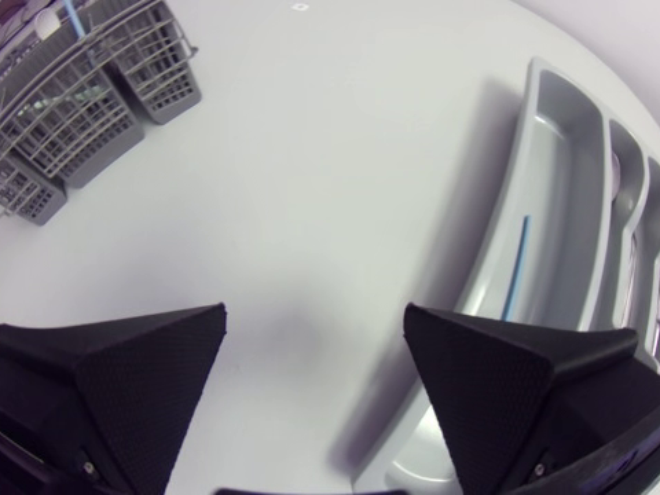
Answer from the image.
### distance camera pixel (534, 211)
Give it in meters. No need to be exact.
0.21 m from the camera.

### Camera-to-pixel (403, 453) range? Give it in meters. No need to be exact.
That's 0.16 m.

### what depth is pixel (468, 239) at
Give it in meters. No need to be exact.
0.21 m from the camera.

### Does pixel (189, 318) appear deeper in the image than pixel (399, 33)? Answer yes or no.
No.

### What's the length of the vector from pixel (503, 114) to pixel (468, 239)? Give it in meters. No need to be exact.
I get 0.14 m.

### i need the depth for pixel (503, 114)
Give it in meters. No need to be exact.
Looks like 0.24 m.

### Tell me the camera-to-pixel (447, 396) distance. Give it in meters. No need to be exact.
Looks like 0.08 m.

